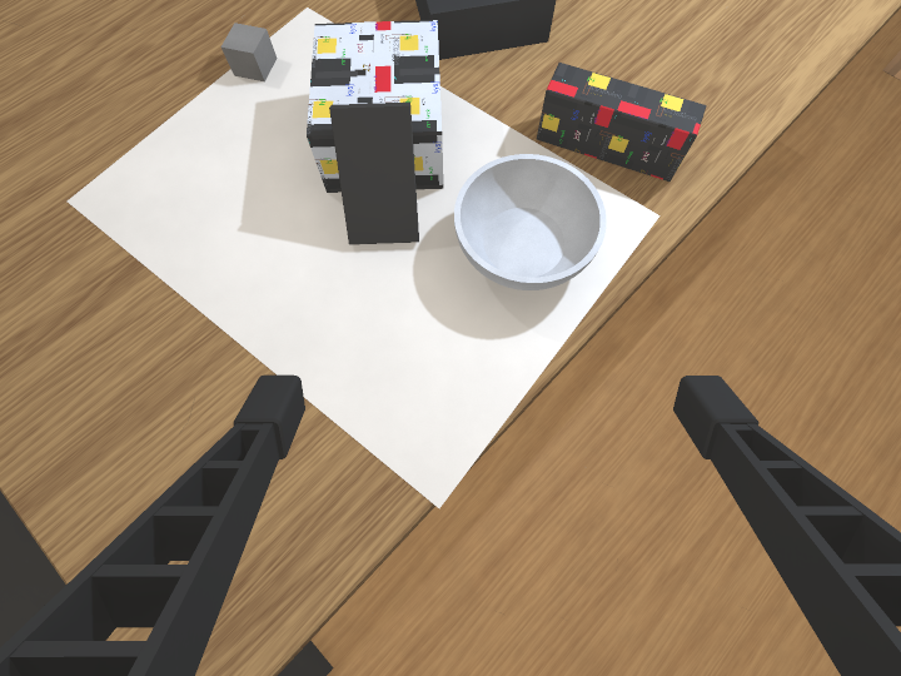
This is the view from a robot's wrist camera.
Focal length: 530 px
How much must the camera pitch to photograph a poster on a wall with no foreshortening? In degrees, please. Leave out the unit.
69

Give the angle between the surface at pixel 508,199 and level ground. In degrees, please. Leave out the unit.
44

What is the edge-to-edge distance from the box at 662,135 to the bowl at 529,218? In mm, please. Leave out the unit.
48

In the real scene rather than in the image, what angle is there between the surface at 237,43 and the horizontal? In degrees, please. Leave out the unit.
1

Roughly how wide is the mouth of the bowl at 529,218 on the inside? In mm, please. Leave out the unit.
99

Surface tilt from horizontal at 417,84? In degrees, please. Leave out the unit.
0

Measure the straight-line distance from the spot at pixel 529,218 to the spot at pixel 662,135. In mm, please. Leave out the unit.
114

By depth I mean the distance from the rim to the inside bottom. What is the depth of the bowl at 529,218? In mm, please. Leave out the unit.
35

